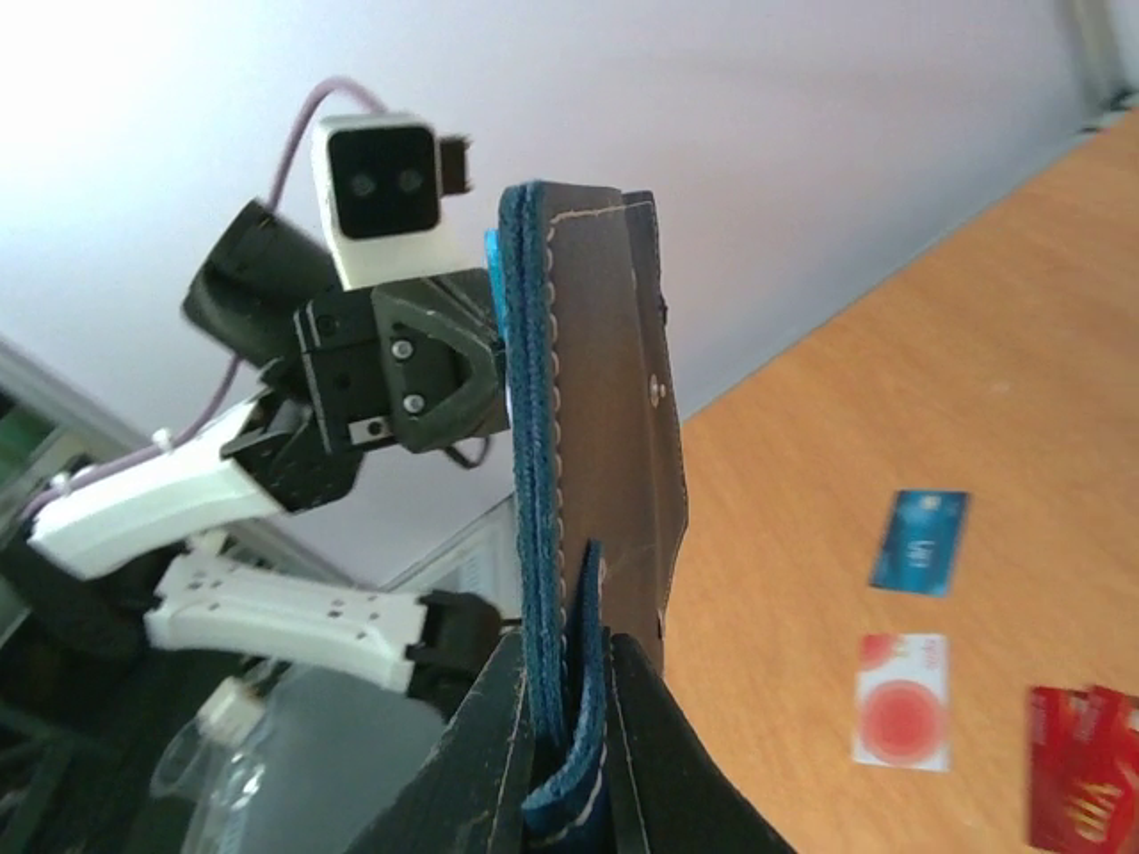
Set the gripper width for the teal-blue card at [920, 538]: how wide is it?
1.9 inches.
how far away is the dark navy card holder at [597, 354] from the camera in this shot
4.0 inches.
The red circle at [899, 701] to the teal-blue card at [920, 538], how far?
4.7 inches.
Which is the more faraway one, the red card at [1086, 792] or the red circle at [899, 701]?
The red circle.
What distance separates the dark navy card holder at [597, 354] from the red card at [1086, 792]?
16.3 inches.
